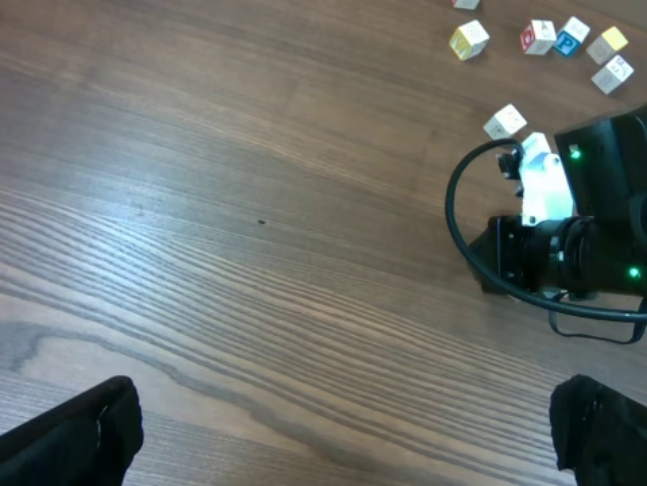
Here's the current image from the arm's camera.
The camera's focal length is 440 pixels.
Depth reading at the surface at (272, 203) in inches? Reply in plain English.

18.0 in from the camera.

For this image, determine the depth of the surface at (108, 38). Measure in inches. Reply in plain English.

Around 19.1 in.

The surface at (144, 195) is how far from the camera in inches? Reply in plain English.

Depth: 17.5 in.

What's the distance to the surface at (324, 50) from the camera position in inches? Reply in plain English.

20.3 in from the camera.

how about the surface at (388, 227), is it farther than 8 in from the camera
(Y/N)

Y.

